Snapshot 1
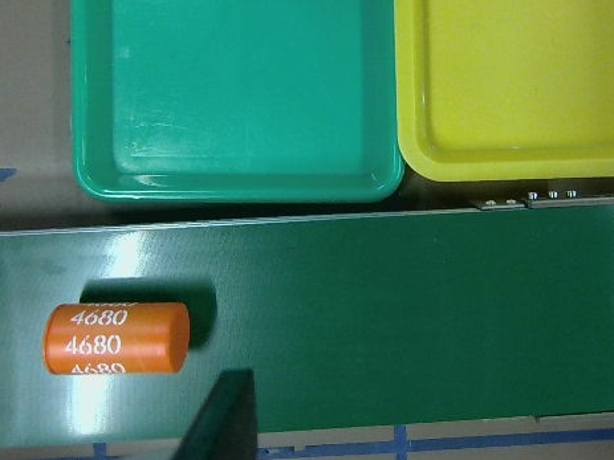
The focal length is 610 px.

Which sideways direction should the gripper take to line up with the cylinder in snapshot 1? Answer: Left.
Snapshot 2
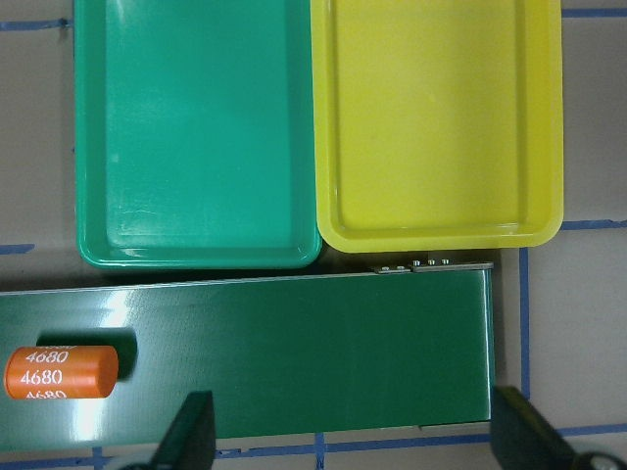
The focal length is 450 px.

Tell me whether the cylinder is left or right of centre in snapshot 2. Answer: Left.
